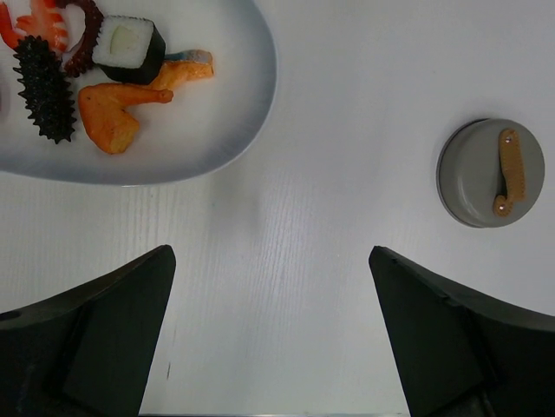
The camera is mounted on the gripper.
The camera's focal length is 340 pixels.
If the image is read out row by row starting from the top, is the food at (130, 51) reached before the lid at (492, 164)?
A: yes B: no
=> A
If y counts upward from the bottom of the image, does min(y of the lid at (492, 164), y of the food at (130, 51)) equal the y of the lid at (492, 164)?
A: no B: yes
=> B
Suppose the image were accidentally flipped left-to-right. On which side of centre would the white oval plate at (189, 136) then be, right or left?
A: left B: right
=> B
If the wrist camera rolled 180 degrees about its lens axis, on which side of the lid at (492, 164) would the food at (130, 51) appear, left or right?
A: left B: right
=> B
If this picture were rotated 180 degrees, would the food at (130, 51) end up to the right or left of the lid at (492, 164)?
A: left B: right
=> B
